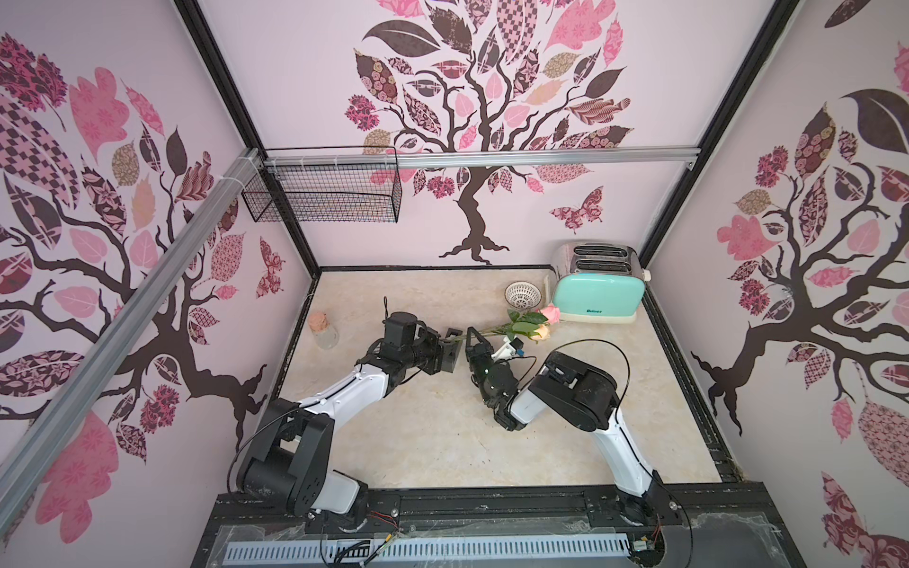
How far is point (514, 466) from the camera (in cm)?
81.7
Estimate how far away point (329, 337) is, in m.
1.000
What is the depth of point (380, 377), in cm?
61.5
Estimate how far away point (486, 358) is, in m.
0.846
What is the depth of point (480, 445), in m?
0.848
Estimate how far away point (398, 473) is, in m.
0.813
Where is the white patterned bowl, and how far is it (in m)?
(522, 294), 1.128 m
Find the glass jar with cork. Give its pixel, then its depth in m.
(326, 335), 0.984 m
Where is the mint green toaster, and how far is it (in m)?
(588, 291), 1.016 m
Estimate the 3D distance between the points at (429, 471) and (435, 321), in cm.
43.6
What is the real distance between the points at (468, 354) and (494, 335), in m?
0.116
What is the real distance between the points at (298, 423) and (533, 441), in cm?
58.2
